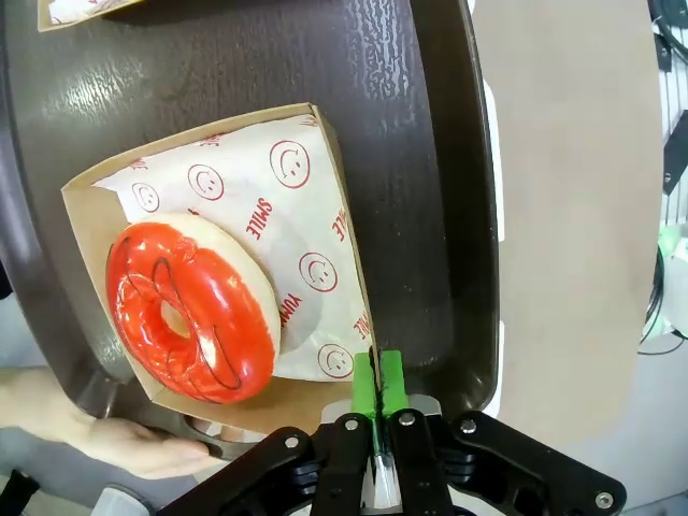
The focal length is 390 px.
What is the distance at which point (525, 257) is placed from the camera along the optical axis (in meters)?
0.427

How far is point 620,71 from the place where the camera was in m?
0.350

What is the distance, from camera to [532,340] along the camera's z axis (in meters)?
0.472

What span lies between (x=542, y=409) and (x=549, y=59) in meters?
0.496

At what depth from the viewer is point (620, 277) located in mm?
450

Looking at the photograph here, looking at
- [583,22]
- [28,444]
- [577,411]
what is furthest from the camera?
[28,444]

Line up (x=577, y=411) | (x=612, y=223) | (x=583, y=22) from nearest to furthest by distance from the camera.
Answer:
(x=583, y=22), (x=612, y=223), (x=577, y=411)

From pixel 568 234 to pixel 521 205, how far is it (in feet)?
0.273

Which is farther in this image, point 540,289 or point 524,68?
point 540,289

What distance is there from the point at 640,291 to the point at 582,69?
1.109ft

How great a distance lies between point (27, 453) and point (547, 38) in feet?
9.568

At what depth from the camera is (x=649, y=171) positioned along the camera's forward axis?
0.398m

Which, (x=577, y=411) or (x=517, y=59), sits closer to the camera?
(x=517, y=59)

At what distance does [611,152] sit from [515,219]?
168 millimetres

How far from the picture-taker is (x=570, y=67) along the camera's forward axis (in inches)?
13.74

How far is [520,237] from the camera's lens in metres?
0.417

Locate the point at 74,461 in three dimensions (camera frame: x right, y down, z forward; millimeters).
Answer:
(-1500, 1122, 1678)

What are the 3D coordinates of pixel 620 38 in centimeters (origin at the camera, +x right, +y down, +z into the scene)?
(35.9, -28.8, 33.3)

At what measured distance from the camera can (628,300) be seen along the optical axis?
0.465m

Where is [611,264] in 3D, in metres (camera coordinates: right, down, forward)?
(0.377, -0.002, 0.442)

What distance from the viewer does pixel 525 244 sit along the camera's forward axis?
0.421m

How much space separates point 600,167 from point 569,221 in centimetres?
8.3
